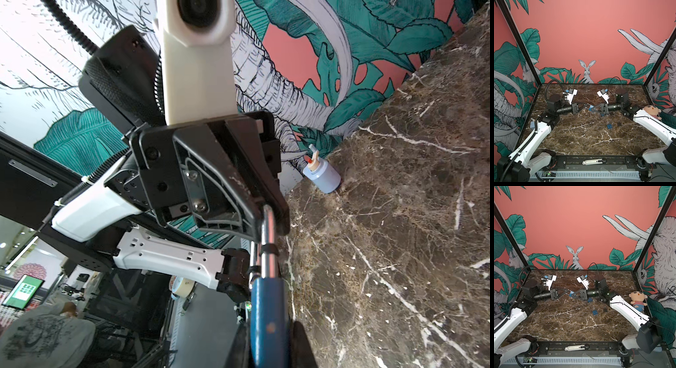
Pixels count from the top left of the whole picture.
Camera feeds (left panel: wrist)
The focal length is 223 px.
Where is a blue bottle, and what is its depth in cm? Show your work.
Position in the image: (325, 174)
Opposite edges: (309, 179), (328, 162)
Size in the image = √((328 - 309)² + (179 - 162)²) = 25 px
Physical size ≈ 5.7 cm
Depth = focal length · physical size / size in the image = 223 · 5.7 / 25 = 50.8 cm
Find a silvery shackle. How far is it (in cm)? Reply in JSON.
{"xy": [268, 235], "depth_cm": 9.0}
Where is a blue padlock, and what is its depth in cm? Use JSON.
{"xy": [268, 310], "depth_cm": 7.5}
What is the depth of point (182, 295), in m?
0.81
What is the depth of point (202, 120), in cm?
14.8
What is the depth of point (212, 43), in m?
0.12
